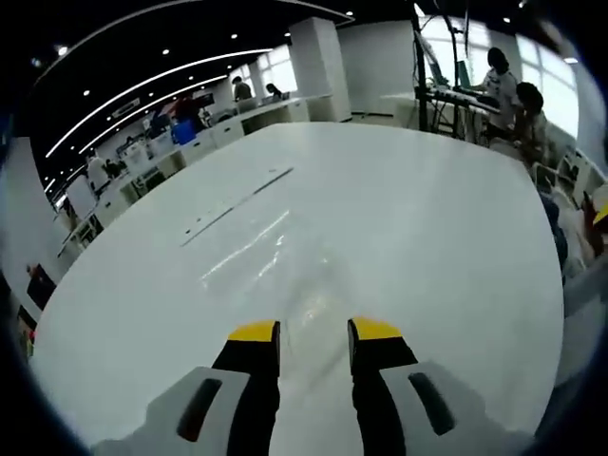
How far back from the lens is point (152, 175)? 295.5 centimeters
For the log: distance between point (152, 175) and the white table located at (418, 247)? 435.9 centimeters
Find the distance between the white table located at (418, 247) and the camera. 22.0 centimeters
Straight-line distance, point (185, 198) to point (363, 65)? 487.2 centimeters
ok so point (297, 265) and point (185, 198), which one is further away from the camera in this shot point (185, 198)
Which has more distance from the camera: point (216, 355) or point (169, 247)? point (169, 247)
